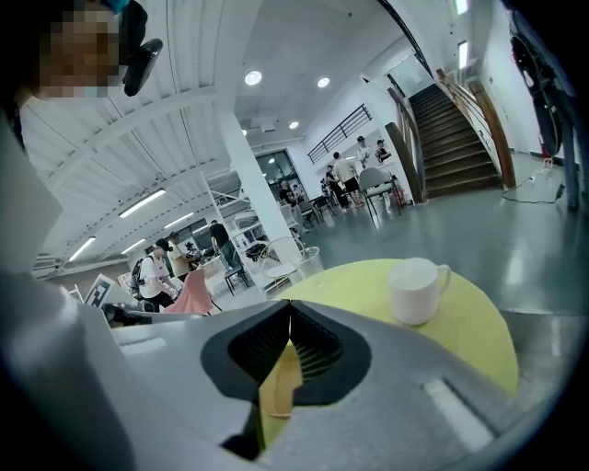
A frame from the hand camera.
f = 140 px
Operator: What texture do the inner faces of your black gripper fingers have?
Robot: They are lined with ridges.
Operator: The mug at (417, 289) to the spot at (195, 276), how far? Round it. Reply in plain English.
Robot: Somewhere around 7 feet.
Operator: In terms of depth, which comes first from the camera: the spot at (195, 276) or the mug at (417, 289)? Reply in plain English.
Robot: The mug at (417, 289) is closer.
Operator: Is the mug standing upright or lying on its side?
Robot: Standing upright
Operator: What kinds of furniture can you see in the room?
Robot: A round table and chairs
